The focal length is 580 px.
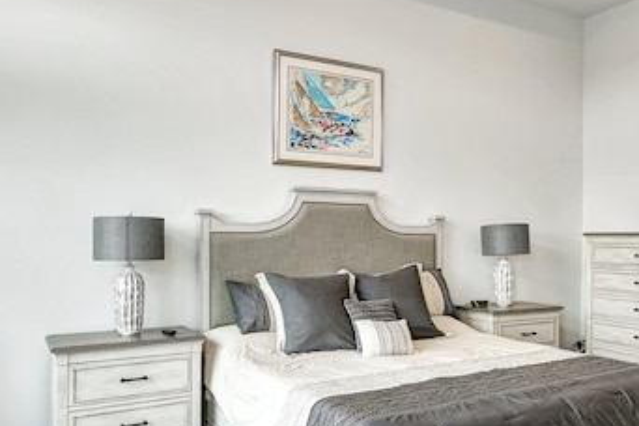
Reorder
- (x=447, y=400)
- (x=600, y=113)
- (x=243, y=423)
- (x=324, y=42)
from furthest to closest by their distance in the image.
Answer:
1. (x=600, y=113)
2. (x=324, y=42)
3. (x=243, y=423)
4. (x=447, y=400)

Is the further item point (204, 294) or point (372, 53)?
point (372, 53)

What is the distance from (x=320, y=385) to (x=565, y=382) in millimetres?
1037

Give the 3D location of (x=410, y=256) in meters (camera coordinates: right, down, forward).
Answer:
(0.67, 0.33, 4.28)

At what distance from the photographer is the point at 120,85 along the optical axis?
3.49 m

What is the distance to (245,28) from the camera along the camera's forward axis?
12.7 feet

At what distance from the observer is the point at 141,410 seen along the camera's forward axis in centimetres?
298

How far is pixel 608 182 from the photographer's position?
5.12 m

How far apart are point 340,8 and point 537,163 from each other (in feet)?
7.24

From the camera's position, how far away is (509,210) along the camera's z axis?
193 inches

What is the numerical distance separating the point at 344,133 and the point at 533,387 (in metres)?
2.35

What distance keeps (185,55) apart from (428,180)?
6.55 ft

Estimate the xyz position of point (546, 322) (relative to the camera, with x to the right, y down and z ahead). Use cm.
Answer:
(173, 83, 433)

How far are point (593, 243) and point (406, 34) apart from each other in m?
2.22

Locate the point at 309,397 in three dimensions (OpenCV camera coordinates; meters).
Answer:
(-0.04, 0.74, 2.30)

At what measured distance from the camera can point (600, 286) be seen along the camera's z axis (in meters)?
4.52

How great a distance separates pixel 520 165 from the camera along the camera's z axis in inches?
197

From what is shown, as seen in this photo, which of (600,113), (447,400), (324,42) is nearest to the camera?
(447,400)

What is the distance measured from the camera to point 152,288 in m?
3.51

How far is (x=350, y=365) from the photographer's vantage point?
281cm

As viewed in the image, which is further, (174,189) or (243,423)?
(174,189)

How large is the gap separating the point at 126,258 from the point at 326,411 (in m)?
1.46

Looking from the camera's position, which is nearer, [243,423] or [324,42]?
[243,423]
